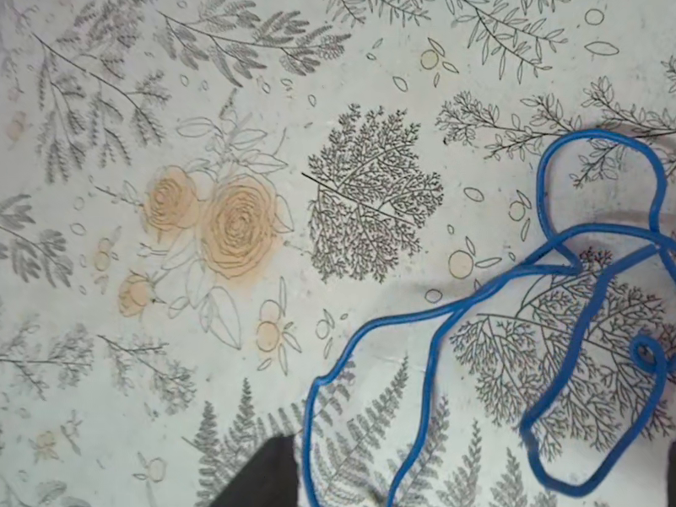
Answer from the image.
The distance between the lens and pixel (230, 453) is 23.8 cm.
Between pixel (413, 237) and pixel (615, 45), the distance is 9.2 cm.
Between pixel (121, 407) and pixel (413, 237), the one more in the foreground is pixel (413, 237).
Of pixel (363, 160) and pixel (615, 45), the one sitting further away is pixel (363, 160).
